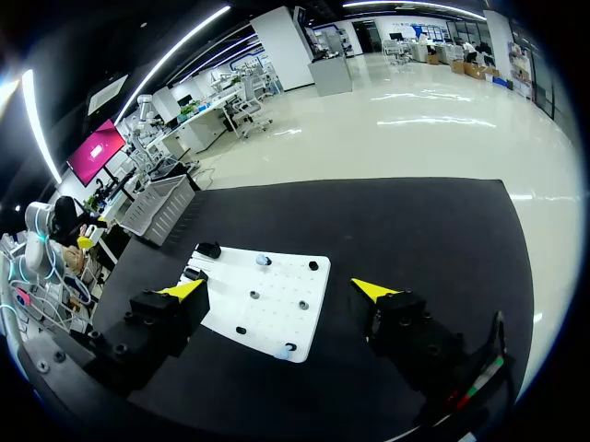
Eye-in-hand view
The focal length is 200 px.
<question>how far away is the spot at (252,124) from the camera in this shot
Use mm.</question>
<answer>3276 mm.</answer>
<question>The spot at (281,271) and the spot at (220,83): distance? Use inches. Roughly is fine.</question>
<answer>199 in.</answer>
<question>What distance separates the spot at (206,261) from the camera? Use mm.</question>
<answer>372 mm.</answer>
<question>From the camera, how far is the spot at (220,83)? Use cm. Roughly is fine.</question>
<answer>379 cm.</answer>
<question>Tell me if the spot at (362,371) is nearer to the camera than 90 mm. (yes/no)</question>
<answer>No.</answer>
